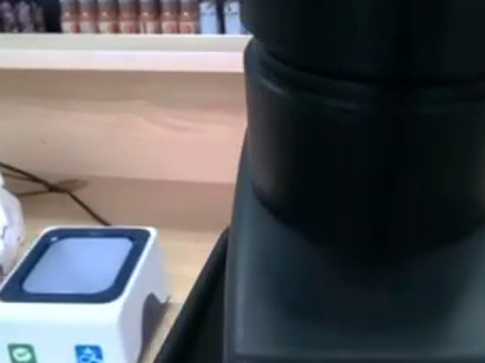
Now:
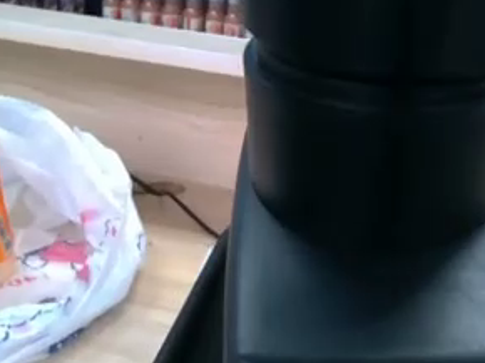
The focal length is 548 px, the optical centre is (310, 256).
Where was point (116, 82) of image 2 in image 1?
[11, 92]
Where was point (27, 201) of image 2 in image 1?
out of view
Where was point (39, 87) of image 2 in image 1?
out of view
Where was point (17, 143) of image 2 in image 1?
out of view
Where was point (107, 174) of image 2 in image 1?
out of view
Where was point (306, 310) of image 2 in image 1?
on the gripper
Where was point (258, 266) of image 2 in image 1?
on the gripper
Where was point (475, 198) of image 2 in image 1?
on the gripper
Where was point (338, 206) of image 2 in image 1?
on the gripper
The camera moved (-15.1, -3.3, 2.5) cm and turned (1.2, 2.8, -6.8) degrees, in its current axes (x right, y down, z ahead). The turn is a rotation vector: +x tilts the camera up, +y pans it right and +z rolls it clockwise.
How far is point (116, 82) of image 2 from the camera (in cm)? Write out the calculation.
In image 1: (11, 92)
Lens distortion: small
With the camera's turn undone = (11, 92) rotated by (-1.2, -2.8, 6.8) degrees = (-1, 64)
Disparity in x = -1 - 116 = -117 px
Pixels from centre = -1 - 310 = -311 px
Depth = (focal length × move right - pixels from centre × move ahead) / disparity = (548 × (-15.1) - (-311) × 2.5) / (-117) = (-8274.8 - (-777.5)) / (-117) = -7497.3 / (-117) = 64.1 cm
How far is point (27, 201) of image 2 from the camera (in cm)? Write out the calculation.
In image 1: out of view, so can't triangulate
Depth by eye ≈ 50.0 cm
